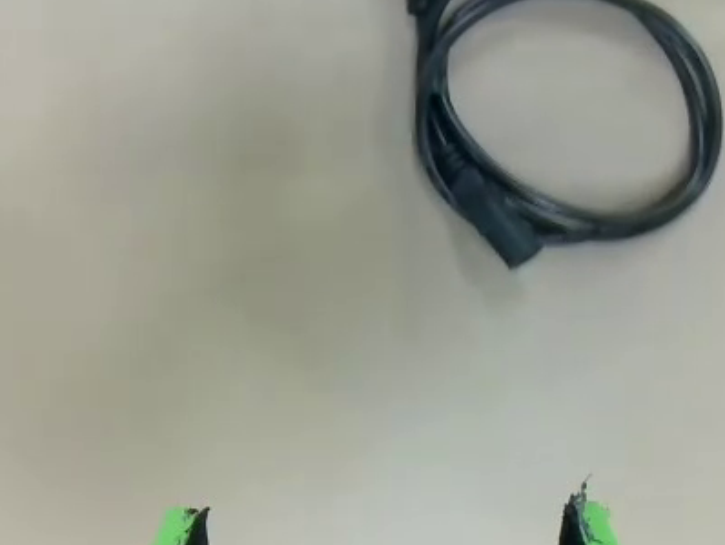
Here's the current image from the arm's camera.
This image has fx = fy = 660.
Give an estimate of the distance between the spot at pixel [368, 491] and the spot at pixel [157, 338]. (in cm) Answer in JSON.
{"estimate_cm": 12.0}
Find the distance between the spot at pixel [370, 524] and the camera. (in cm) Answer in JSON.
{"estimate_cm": 29.3}
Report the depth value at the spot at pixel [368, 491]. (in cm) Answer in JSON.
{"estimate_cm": 29.3}
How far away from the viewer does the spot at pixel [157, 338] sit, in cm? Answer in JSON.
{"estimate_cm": 28.6}
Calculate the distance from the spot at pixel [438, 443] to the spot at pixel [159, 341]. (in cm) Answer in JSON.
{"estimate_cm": 13.6}
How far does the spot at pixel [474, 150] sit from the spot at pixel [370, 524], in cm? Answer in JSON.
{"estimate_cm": 17.7}
